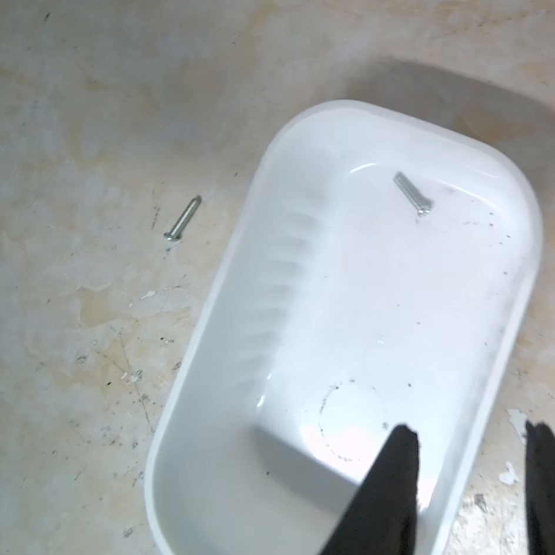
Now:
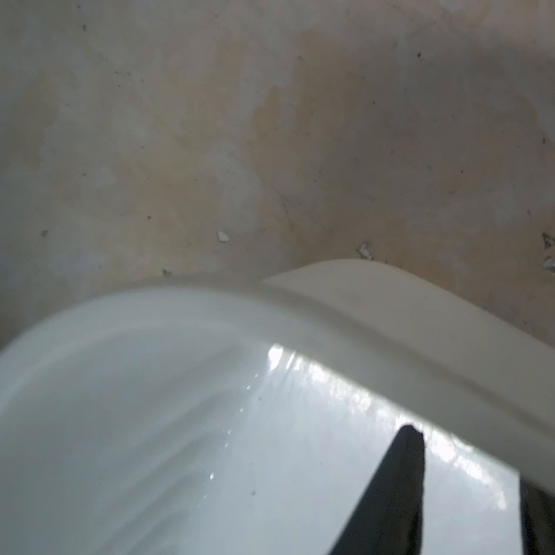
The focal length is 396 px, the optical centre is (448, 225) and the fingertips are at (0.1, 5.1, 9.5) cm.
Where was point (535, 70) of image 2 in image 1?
[435, 76]
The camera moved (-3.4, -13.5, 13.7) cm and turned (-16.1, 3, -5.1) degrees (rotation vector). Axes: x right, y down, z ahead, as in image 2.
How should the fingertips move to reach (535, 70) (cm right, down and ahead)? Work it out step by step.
Match in image 1: (435, 76)
Lens distortion: small, but non-square pixels can throw off triangulation
Depth ≈ 10.5 cm
Right of the camera ≈ 2.3 cm
Down from the camera ≈ -3.8 cm
Offset = (right, down, depth) − fingertips = (2.3, -3.8, 10.5) − (0.1, 5.1, 9.5) = (2.2, -8.9, 1.0) cm
Between the fingers? no
